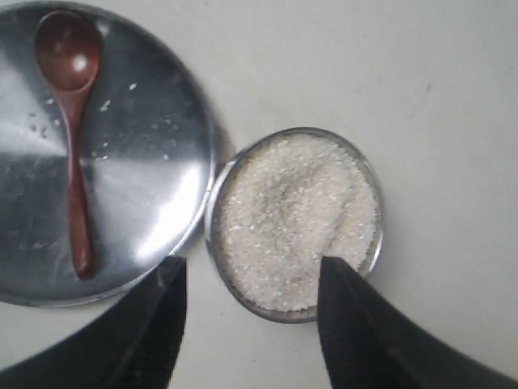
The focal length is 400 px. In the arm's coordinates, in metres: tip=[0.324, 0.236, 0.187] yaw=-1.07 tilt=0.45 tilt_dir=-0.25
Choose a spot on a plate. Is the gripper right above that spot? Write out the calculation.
Plate: pixel (148, 133)
Where the gripper would land: (171, 210)
Gap right in the image ≈ -0.017 m
Gap up in the image ≈ 0.058 m
Image right, in the arm's axes = (cos(yaw), sin(yaw)) = (cos(-1.07), sin(-1.07)) = (0.480, -0.877)
Image up, in the arm's axes = (-sin(yaw), cos(yaw)) = (0.877, 0.480)
Move = gap right · image right + gap up · image up = -0.017 · (0.480, -0.877) + 0.058 · (0.877, 0.480) = (0.043, 0.043) m
Goal = tip + move = (0.324, 0.236) + (0.043, 0.043) = (0.367, 0.279) m
Distance to move = √(0.043² + 0.043²) = 0.061 m
Lined up (within 0.02 m)? 0.061 ≥ 0.02, so no
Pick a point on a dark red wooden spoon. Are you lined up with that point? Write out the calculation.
Dark red wooden spoon: pixel (67, 44)
Where the gripper would land: (171, 210)
Gap right in the image ≈ -0.072 m
Gap up in the image ≈ 0.117 m
Image right, in the arm's axes = (cos(yaw), sin(yaw)) = (cos(-1.07), sin(-1.07)) = (0.480, -0.877)
Image up, in the arm's axes = (-sin(yaw), cos(yaw)) = (0.877, 0.480)
Move = gap right · image right + gap up · image up = -0.072 · (0.480, -0.877) + 0.117 · (0.877, 0.480) = (0.068, 0.119) m
Goal = tip + move = (0.324, 0.236) + (0.068, 0.119) = (0.392, 0.355) m
Distance to move = √(0.068² + 0.119²) = 0.137 m
Lined up (within 0.02 m)? 0.137 ≥ 0.02, so no
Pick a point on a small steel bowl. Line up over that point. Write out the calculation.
Small steel bowl: pixel (304, 315)
Where the gripper would land: (171, 210)
Gap right in the image ≈ 0.089 m
Gap up in the image ≈ -0.071 m
Image right, in the arm's axes = (cos(yaw), sin(yaw)) = (cos(-1.07), sin(-1.07)) = (0.480, -0.877)
Image up, in the arm's axes = (-sin(yaw), cos(yaw)) = (0.877, 0.480)
Move = gap right · image right + gap up · image up = 0.089 · (0.480, -0.877) + (-0.071) · (0.877, 0.480) = (-0.020, -0.112) m
Goal = tip + move = (0.324, 0.236) + (-0.020, -0.112) = (0.304, 0.124) m
Distance to move = √((-0.020)² + (-0.112)²) = 0.114 m
Lined up before the move (within 0.02 m)? 0.114 ≥ 0.02, so no
